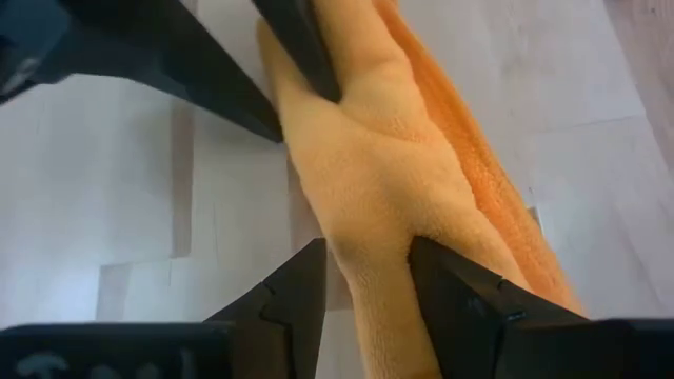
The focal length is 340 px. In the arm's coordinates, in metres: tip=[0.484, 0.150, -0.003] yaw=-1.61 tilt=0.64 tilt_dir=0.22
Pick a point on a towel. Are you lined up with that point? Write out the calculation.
Towel: at (403, 179)
Spot straight below the gripper: (369, 248)
Offset right in the picture ≈ 0.012 m
Offset up in the picture ≈ 0.020 m
Picture right, in the arm's axes = (cos(yaw), sin(yaw)) = (cos(-1.61), sin(-1.61)) = (-0.039, -0.999)
Picture up, in the arm's axes = (-sin(yaw), cos(yaw)) = (0.999, -0.039)
Move = offset right × picture right + offset up × picture up = 0.012 × (-0.039, -0.999) + 0.020 × (0.999, -0.039) = (0.020, -0.013) m
Target = tip + move = (0.484, 0.150) + (0.020, -0.013) = (0.504, 0.137) m
Distance to move = √(0.020² + (-0.013)²) = 0.024 m
Lined up (within 0.02 m)? 0.024 ≥ 0.02, so no
